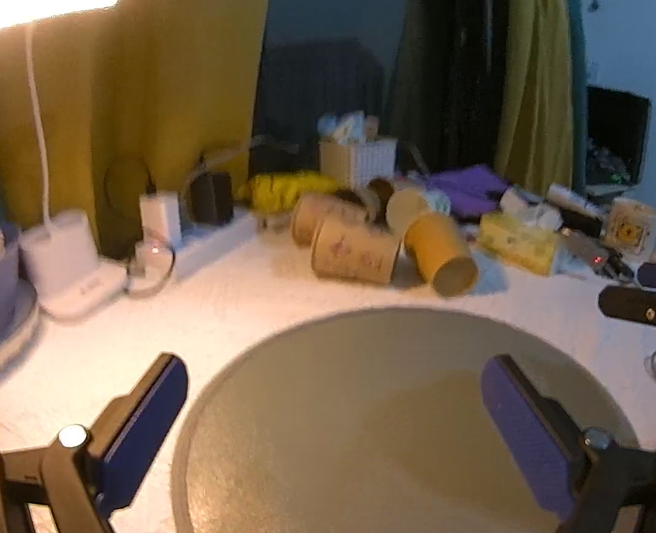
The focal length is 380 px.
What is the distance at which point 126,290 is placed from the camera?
0.364m

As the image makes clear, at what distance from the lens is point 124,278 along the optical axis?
362 millimetres

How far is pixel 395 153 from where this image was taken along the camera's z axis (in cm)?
60.0

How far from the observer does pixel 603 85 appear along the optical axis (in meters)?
1.469

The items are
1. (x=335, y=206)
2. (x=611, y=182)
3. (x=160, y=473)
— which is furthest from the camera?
(x=611, y=182)

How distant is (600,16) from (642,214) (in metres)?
1.921

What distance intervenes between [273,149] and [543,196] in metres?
0.933

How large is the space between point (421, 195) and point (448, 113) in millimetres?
791

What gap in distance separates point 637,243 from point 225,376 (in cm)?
59.8

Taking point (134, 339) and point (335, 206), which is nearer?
point (134, 339)

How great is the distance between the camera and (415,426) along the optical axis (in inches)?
8.80

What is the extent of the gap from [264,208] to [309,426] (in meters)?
0.352

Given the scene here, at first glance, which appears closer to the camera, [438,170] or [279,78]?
[279,78]

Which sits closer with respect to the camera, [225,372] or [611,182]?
[225,372]

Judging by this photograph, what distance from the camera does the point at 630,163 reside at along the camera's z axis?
1.325m

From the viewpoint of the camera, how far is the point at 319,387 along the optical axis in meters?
0.256

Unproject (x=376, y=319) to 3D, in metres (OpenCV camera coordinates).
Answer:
(0.043, 0.048, 0.337)

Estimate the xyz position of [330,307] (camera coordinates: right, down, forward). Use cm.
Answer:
(0.2, 3.9, 36.0)

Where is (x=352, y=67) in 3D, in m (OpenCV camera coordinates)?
(0.064, -0.515, 0.876)

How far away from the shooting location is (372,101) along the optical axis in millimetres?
981

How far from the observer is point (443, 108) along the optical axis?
112.6 centimetres

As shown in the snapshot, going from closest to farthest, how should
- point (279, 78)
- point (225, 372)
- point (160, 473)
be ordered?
point (160, 473), point (225, 372), point (279, 78)

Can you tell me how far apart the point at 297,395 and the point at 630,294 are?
0.727ft
